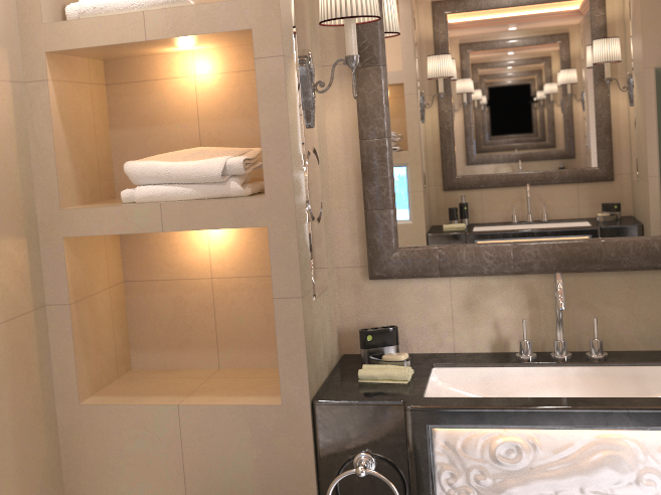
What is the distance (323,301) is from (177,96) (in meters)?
0.79

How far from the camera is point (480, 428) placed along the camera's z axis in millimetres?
2305

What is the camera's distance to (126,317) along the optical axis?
9.49 feet

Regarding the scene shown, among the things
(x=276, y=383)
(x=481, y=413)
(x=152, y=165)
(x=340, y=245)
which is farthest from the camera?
(x=340, y=245)

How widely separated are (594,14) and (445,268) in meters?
0.85

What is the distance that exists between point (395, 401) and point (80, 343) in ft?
3.05

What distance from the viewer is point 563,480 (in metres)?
2.30

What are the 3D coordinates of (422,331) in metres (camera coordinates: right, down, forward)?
(0.29, 0.26, 2.84)

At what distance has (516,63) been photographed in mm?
2658

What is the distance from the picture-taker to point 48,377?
2.54 meters

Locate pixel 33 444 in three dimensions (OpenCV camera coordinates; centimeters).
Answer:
(-82, 54, 244)

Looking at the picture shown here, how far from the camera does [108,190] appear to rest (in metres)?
2.79

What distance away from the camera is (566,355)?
2.68 metres

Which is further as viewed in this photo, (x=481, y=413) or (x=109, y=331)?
(x=109, y=331)

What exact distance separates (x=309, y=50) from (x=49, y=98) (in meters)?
0.75

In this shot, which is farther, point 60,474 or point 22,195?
point 60,474

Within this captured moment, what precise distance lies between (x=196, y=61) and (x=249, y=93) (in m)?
0.20

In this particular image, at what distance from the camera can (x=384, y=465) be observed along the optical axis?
7.90ft

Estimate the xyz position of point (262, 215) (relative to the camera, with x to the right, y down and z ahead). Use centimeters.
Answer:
(-18, -8, 237)

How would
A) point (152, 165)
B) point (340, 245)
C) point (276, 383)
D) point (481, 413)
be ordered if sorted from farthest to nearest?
point (340, 245), point (276, 383), point (152, 165), point (481, 413)

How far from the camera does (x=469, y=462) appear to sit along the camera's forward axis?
2.34m

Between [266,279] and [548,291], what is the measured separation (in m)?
0.86

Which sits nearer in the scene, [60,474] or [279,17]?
[279,17]
